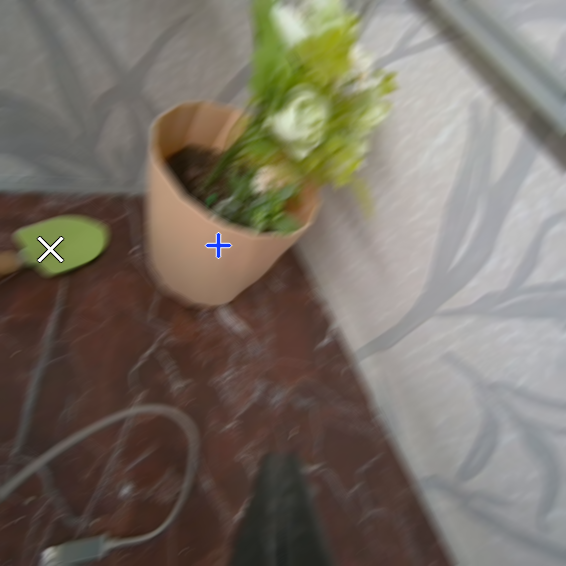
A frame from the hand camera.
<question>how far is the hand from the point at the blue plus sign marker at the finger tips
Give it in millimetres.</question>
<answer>252 millimetres</answer>
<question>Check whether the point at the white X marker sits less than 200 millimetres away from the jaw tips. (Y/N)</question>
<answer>N</answer>
